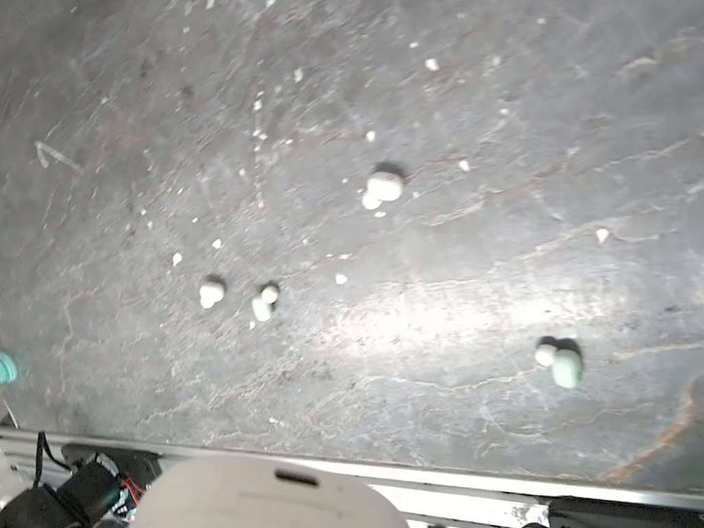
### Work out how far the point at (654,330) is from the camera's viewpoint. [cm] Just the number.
28.3

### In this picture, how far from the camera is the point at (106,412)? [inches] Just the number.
20.8

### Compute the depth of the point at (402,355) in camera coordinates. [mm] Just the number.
345

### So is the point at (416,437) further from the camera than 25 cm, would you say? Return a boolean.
true

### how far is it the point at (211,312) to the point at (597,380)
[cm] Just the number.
29.2

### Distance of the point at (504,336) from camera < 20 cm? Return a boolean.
false

